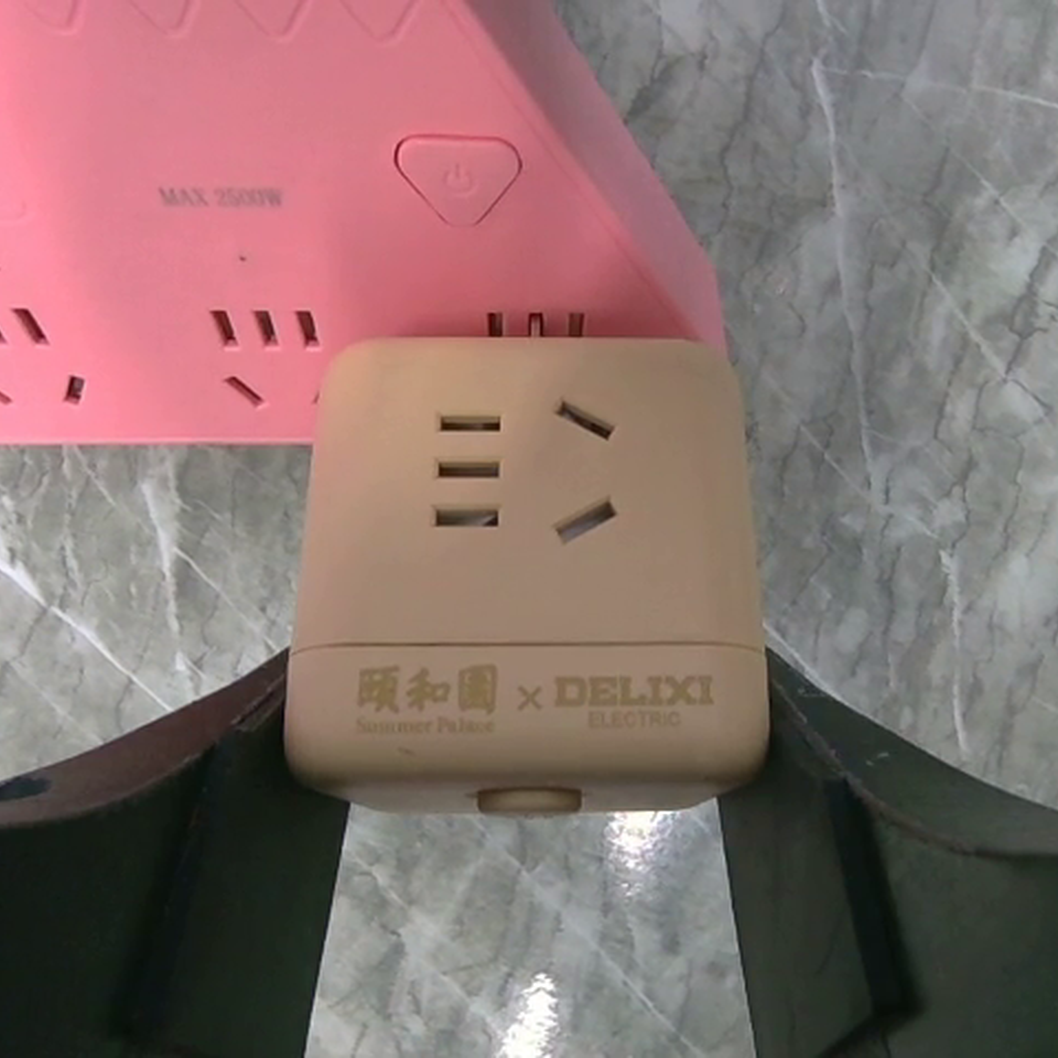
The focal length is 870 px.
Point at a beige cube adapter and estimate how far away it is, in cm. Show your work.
Position in the image: (532, 640)
Edges: (527, 340), (527, 812)
Size in the image = 812 - 340 = 472 px
Real size ≈ 5.7 cm
Depth = focal length * real size / size in the image = 870 * 5.7 / 472 = 10.5 cm
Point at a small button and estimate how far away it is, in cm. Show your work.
Position in the image: (459, 177)
Edges: (408, 181), (514, 181)
Size in the image = 514 - 408 = 106 px
Real size ≈ 1.3 cm
Depth = focal length * real size / size in the image = 870 * 1.3 / 106 = 10.7 cm
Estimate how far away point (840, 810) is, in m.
0.078
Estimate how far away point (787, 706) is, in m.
0.103
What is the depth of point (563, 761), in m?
0.093
